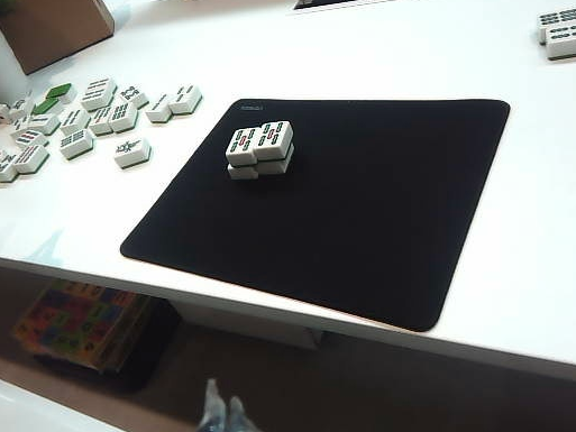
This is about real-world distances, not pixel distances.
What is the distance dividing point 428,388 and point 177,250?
28.36 inches

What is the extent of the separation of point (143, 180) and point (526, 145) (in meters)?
0.454

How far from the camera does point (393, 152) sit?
54.8cm

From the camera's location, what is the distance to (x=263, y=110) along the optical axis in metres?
0.689

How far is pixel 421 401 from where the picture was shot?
1.043m

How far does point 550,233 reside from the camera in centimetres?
42.3

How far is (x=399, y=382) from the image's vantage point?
3.554 ft

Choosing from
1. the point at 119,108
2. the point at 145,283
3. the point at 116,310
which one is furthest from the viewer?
the point at 116,310

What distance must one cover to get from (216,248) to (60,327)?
0.929m

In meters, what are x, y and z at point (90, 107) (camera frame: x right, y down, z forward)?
(-0.333, -0.183, 0.854)

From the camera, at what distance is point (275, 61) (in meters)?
0.779

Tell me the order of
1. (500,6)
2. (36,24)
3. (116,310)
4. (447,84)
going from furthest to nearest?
(116,310)
(36,24)
(500,6)
(447,84)

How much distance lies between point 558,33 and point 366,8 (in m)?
0.316

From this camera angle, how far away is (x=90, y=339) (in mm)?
1221

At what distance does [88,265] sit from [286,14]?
0.550 metres

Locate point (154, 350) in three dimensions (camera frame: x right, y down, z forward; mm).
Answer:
(-343, 346, 1305)

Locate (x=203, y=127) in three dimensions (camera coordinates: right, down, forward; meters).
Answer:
(-0.118, -0.125, 0.713)

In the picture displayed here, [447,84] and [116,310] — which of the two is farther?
[116,310]

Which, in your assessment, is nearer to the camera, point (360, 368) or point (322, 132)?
point (322, 132)

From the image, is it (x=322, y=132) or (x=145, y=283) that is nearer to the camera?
(x=145, y=283)

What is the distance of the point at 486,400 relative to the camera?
100.9 cm

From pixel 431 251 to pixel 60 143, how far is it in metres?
0.633

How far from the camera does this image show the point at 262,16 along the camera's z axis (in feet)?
2.972
